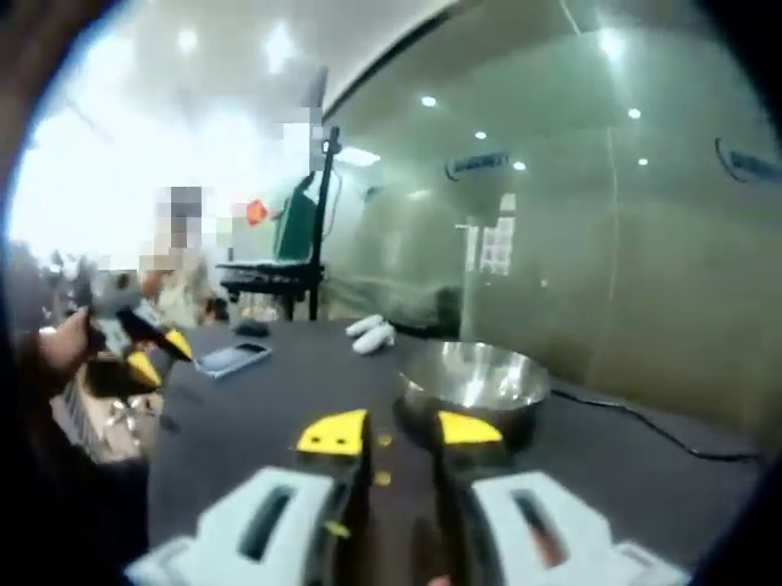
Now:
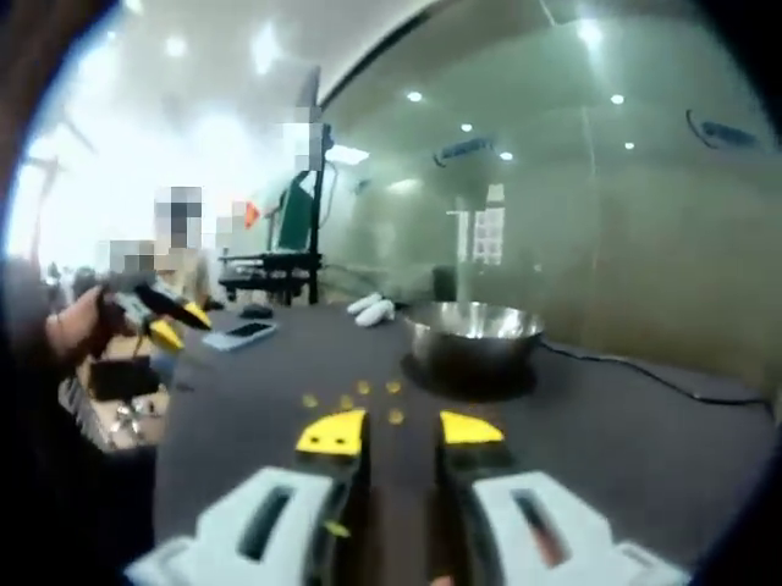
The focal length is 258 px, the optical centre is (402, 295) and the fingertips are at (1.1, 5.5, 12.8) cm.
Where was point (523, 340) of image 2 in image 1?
[525, 407]
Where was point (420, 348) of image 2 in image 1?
[414, 406]
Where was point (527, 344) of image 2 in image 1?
[529, 409]
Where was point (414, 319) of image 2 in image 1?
[410, 372]
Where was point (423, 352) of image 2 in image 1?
[416, 404]
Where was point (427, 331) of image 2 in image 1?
[420, 392]
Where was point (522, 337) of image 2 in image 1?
[523, 406]
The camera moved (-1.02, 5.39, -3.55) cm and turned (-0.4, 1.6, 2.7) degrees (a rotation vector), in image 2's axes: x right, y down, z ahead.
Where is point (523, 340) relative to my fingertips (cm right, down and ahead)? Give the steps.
Match in image 1: (525, 407)
Lens distortion: too large to triangulate
Estimated depth ≈ 25.6 cm
Right of the camera ≈ 13.2 cm
Down from the camera ≈ 4.9 cm
Offset = (right, down, depth) - fingertips = (13.2, 4.9, 25.6) - (1.1, 5.5, 12.8) = (12.1, -0.6, 12.8) cm
If I closed now, would that point be between the fingertips? no
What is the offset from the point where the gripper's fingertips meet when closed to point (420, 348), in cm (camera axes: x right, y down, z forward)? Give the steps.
Match in image 1: (414, 406)
Lens distortion: too large to triangulate
Estimated depth ≈ 30.4 cm
Right of the camera ≈ 2.2 cm
Down from the camera ≈ 6.4 cm
Offset = (right, down, depth) - fingertips = (2.2, 6.4, 30.4) - (1.1, 5.5, 12.8) = (1.1, 0.9, 17.6) cm
If I closed now, would that point be between the fingertips? no
